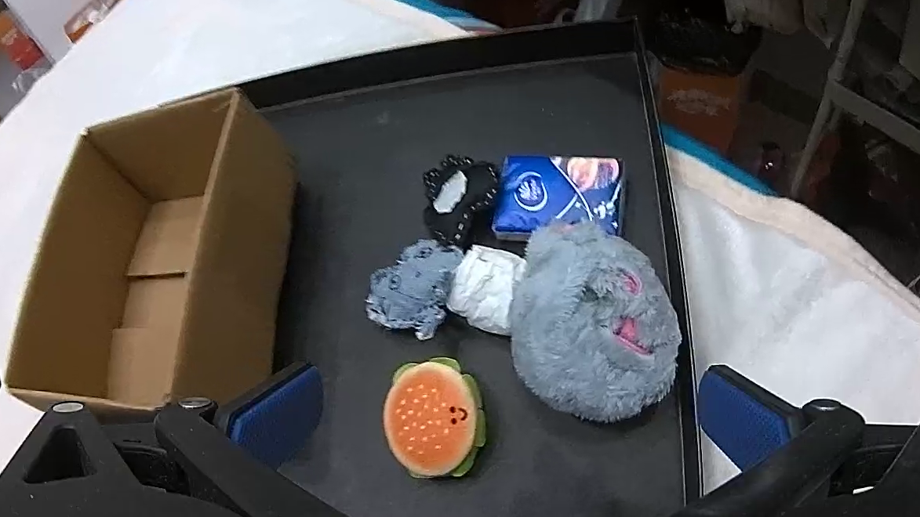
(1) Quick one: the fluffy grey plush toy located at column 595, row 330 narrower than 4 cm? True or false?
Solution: false
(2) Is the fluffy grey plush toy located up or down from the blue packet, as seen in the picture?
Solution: down
